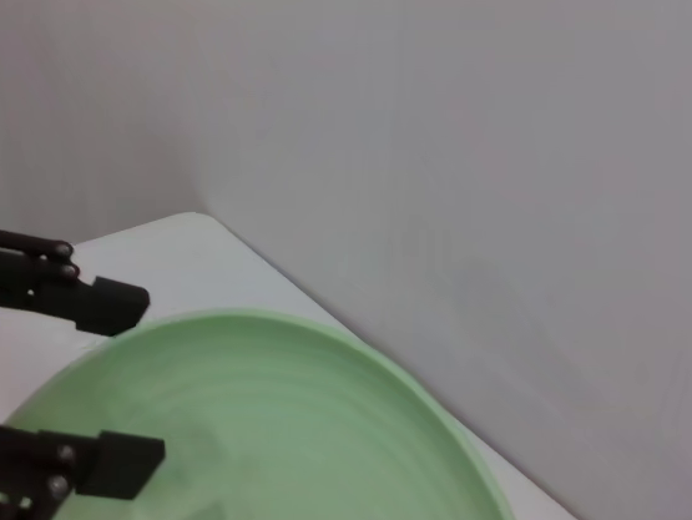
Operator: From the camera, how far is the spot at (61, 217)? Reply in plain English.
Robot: In camera coordinates, the spot at (61, 217) has a depth of 109.0 cm.
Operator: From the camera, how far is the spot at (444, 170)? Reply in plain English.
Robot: In camera coordinates, the spot at (444, 170) has a depth of 45.1 cm.
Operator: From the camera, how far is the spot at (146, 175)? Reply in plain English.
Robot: In camera coordinates, the spot at (146, 175) has a depth of 80.3 cm.
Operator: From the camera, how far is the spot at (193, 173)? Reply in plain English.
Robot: In camera coordinates, the spot at (193, 173) has a depth of 71.7 cm.
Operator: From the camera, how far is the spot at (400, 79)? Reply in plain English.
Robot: In camera coordinates, the spot at (400, 79) has a depth of 45.3 cm.
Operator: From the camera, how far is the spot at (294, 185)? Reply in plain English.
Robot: In camera coordinates, the spot at (294, 185) has a depth of 58.6 cm.
